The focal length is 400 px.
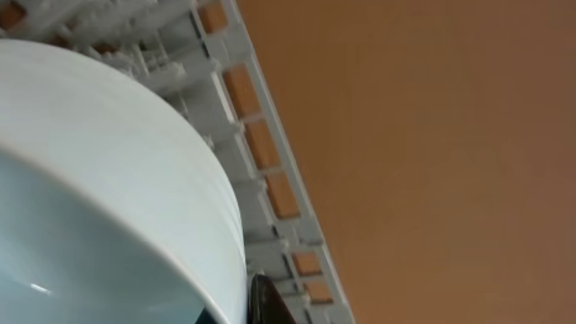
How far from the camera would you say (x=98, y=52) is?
0.31m

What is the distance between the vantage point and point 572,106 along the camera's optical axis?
416 millimetres

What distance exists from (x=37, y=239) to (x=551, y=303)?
0.53 m

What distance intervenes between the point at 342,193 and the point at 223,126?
0.19 m

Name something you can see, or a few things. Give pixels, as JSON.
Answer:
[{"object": "small pale blue bowl", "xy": [13, 197]}]

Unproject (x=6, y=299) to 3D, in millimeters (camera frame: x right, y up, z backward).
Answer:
(-93, -46, -124)

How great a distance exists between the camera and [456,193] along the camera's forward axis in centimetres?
46.7

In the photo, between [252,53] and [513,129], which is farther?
[513,129]

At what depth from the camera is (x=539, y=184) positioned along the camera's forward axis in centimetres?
44.5

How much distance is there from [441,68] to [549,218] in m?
0.19

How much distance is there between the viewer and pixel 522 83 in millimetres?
421

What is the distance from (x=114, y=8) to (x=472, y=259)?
451mm

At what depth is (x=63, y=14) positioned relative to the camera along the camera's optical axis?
21.5cm

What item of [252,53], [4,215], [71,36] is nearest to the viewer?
[4,215]

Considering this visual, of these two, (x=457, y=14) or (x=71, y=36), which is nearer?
(x=71, y=36)

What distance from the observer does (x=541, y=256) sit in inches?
18.33

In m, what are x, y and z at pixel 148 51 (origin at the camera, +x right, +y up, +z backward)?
(-0.135, 0.107, -0.371)

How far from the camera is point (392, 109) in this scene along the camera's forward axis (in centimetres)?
45.6
